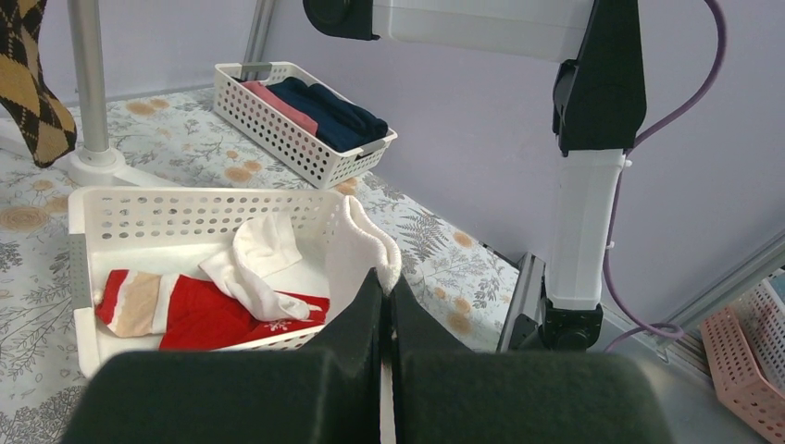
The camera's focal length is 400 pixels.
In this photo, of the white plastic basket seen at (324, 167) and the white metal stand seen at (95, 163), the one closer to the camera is the white metal stand.
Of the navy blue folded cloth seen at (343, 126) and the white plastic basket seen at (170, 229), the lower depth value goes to the white plastic basket.
